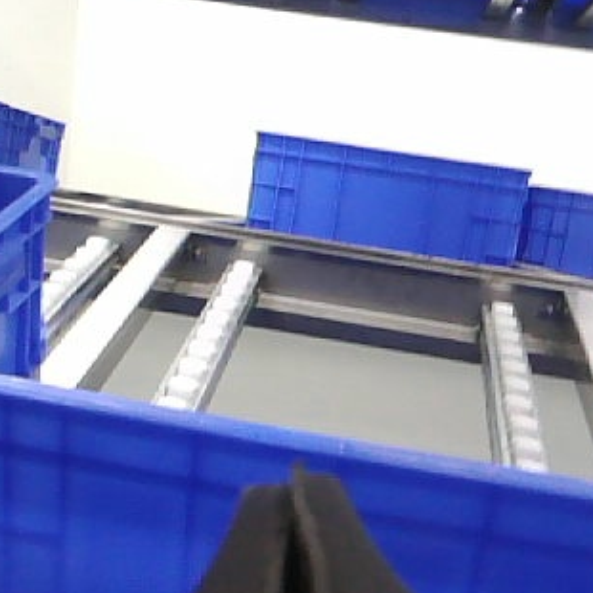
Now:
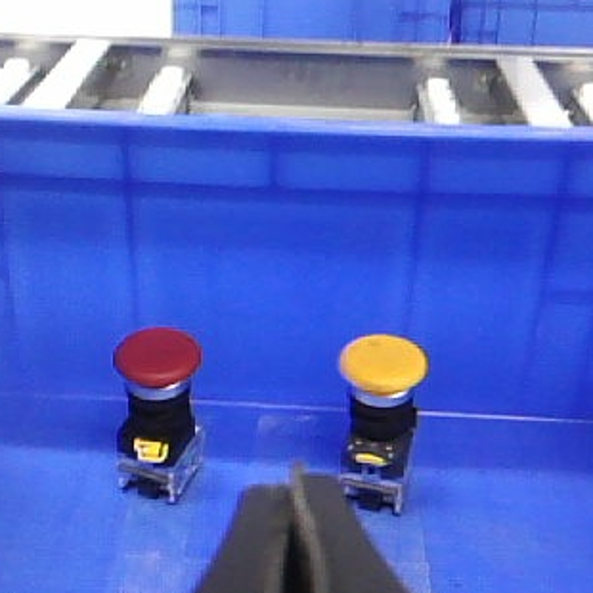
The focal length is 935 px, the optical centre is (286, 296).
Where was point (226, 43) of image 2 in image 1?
[299, 242]
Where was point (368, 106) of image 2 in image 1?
[431, 318]
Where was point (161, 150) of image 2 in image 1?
[231, 455]
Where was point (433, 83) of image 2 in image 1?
[498, 307]
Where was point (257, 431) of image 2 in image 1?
out of view
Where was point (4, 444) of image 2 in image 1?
out of view
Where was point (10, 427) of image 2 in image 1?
out of view
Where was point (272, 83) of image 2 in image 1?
[340, 285]
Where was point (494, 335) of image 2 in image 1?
out of view
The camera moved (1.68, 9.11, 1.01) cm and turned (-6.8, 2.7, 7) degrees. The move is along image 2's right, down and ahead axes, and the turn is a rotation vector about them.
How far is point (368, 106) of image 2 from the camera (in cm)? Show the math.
Match in image 1: (431, 318)
Lens distortion: small
Corrected for the turn = (431, 318) rotated by (6.8, -2.7, -7) degrees = (382, 192)
Shift in y = 192 - 106 = 86 px
Pixels from centre = 192 - 296 = -104 px
Depth = (focal length * move down - pixels from centre * move ahead) / shift = (935 * 9.11 - (-104) * 1.01) / 86 = (8517.85 - (-105.04)) / 86 = 8622.89 / 86 = 100.3 cm
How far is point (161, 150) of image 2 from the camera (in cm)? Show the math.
Match in image 1: (231, 455)
Lens distortion: small
Corrected for the turn = (231, 455) rotated by (6.8, -2.7, -7) degrees = (201, 351)
Shift in y = 351 - 150 = 201 px
Pixels from centre = 351 - 296 = 55 px
Depth = (focal length * move down - pixels from centre * move ahead) / shift = (935 * 9.11 - 55 * 1.01) / 201 = (8517.85 - 55.55) / 201 = 8462.3 / 201 = 42.1 cm
